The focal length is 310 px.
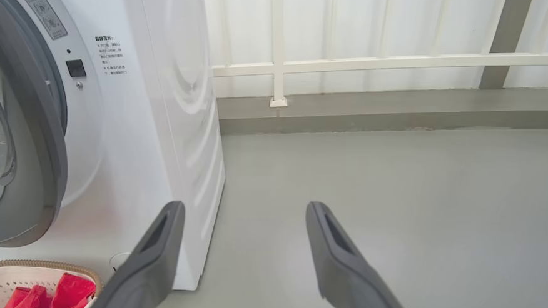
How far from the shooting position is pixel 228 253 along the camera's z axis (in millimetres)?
720

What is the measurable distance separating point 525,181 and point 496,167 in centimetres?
9.2

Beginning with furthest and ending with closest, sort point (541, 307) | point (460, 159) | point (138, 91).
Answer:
point (460, 159), point (541, 307), point (138, 91)

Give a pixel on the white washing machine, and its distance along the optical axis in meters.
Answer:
(160, 92), 0.442 meters

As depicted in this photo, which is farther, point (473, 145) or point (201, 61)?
point (473, 145)

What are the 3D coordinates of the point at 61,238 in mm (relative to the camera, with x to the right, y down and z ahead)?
(-400, 157, 516)

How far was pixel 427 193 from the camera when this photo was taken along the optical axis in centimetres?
92.9

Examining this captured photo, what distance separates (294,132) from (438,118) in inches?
21.40

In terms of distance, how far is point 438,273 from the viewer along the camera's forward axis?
26.36 inches

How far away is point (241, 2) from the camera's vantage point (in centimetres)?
125.4

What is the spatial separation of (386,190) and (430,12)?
0.781 meters

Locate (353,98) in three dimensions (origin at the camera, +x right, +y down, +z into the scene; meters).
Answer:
(0.338, -0.240, 1.428)

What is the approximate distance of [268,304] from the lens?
59.8 centimetres

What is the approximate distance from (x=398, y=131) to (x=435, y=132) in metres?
0.133

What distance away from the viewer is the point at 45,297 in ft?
1.542

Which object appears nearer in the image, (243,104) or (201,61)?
(201,61)

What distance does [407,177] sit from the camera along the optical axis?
3.311ft

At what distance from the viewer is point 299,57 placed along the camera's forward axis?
4.442ft
